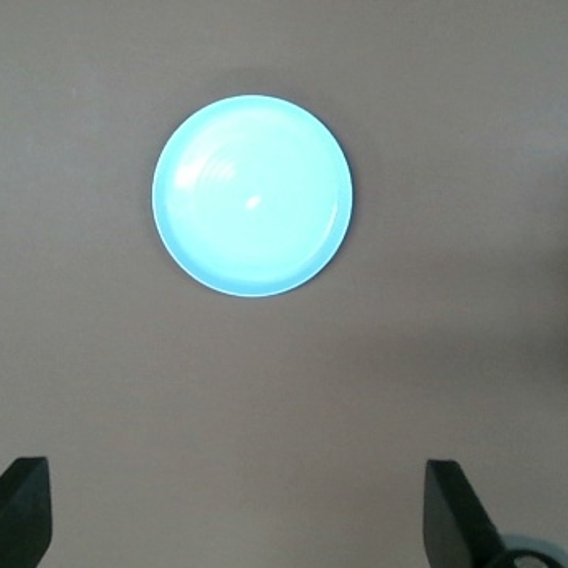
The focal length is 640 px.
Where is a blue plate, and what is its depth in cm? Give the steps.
Location: (251, 187)
Opposite edges: (252, 95), (252, 295)
Span in pixels = 295 - 95 = 200 px
Real span ~ 18.5 cm
Depth = focal length * real span / span in pixels = 640 * 18.5 / 200 = 59.2 cm
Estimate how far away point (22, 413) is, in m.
0.630
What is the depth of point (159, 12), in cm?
59.4
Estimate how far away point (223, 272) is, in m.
0.606
